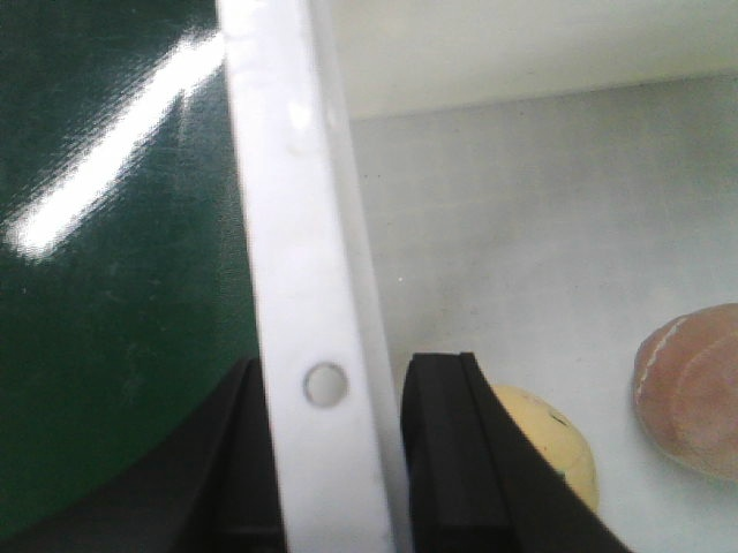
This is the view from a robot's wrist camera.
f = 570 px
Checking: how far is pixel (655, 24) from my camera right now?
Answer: About 27.5 cm.
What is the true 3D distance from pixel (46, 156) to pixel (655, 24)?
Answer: About 32.2 cm.
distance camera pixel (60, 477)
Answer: About 28.7 cm.
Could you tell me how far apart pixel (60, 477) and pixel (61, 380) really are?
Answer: About 4.7 cm.
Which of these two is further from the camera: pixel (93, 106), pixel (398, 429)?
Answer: Pixel (93, 106).
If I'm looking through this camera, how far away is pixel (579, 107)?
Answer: About 33.5 cm.
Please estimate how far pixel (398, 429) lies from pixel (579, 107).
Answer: About 30.4 cm.
